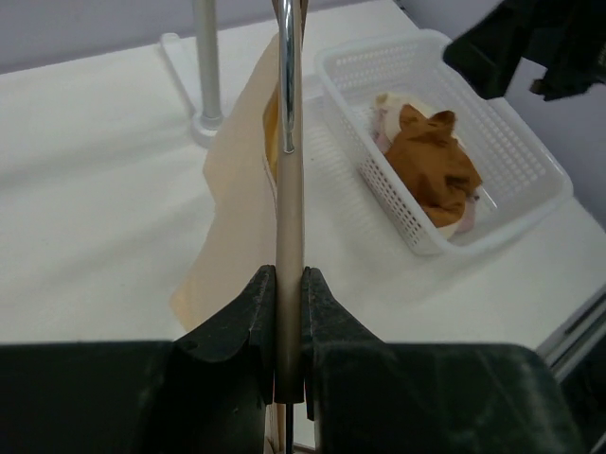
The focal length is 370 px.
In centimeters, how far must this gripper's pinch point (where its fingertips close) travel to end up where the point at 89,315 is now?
34.9

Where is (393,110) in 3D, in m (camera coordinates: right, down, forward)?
(0.138, -0.192, 0.581)

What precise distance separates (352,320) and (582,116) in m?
0.752

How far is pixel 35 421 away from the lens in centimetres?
3.0

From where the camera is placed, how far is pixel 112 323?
0.403 meters

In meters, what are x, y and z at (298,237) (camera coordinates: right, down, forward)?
(-0.003, 0.002, 0.136)

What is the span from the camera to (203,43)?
0.397 metres

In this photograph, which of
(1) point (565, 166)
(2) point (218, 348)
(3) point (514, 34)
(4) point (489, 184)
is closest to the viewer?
(2) point (218, 348)

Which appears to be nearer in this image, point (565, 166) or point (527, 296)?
point (527, 296)

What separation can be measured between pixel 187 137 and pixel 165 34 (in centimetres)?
19.1

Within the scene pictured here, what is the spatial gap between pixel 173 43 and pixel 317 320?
62.2cm

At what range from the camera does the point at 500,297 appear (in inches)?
20.85

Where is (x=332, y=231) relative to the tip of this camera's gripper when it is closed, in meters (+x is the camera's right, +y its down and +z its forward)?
(0.043, -0.018, 0.365)

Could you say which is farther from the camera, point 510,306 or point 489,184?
point 489,184

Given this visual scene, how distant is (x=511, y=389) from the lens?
1.23 inches

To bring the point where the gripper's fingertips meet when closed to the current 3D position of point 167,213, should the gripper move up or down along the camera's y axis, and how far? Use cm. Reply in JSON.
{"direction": "up", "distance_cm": 4.1}

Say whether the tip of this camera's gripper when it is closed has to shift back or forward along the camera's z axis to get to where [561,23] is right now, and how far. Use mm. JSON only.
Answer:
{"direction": "forward", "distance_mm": 99}

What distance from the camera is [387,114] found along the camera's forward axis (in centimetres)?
57.5

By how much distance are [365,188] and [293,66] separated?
0.422m

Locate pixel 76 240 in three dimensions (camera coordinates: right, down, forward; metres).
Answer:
(-0.270, 0.010, 0.432)

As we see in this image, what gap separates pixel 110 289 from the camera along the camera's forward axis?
0.417 m

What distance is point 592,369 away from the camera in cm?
50.0

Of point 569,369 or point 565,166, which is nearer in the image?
point 569,369

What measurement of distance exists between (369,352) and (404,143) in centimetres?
51.7

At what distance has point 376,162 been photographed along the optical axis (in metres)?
0.459

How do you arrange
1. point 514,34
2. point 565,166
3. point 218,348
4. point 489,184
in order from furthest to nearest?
point 565,166 > point 489,184 > point 514,34 > point 218,348

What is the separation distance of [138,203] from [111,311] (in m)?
0.139
